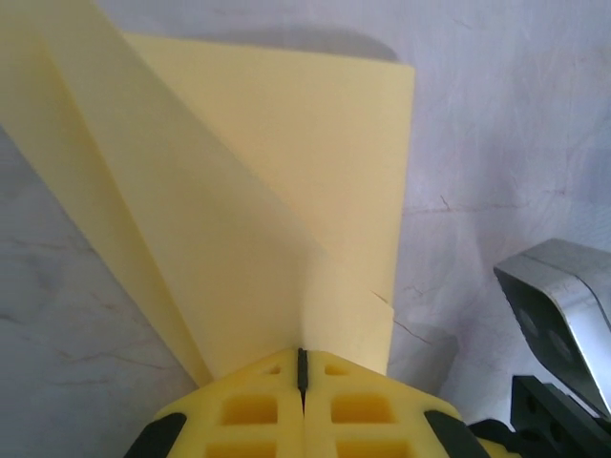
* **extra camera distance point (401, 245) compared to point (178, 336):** 3.7cm
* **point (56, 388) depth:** 6.4cm
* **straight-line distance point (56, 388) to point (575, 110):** 20.7cm
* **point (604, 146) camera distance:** 19.7cm
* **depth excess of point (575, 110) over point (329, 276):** 6.7cm
